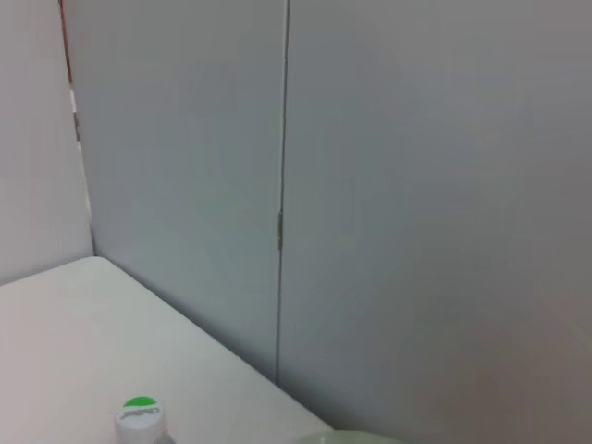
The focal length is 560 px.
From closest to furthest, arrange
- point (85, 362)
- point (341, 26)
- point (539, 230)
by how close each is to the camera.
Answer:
point (539, 230)
point (341, 26)
point (85, 362)

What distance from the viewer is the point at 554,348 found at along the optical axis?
0.418 meters

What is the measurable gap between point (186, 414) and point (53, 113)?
1.499 feet

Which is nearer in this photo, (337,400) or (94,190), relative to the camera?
(337,400)

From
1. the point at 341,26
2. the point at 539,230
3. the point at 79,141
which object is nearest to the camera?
the point at 539,230

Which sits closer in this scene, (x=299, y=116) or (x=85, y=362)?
(x=299, y=116)

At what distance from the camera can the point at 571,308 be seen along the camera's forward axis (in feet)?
1.311

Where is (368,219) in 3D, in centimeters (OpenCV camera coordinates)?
(5.9, -0.3, 49.8)

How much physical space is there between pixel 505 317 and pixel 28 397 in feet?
1.644

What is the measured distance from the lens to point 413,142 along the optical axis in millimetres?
442

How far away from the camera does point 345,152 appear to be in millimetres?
491

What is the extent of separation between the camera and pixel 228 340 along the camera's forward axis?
0.725 m

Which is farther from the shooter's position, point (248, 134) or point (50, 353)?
point (50, 353)

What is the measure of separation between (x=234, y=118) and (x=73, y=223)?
0.412 meters

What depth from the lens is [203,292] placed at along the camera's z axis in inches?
28.72

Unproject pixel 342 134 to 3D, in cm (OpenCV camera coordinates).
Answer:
(3.5, -7.7, 48.7)

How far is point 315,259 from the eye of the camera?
0.563 metres

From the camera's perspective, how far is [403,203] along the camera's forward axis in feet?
1.531

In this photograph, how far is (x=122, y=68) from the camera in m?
0.687

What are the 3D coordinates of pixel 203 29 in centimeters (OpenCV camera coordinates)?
(-10.0, -19.5, 56.6)

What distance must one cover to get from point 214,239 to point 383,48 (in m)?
0.331

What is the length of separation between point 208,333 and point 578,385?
47.3cm

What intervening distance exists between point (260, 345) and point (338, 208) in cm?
24.4
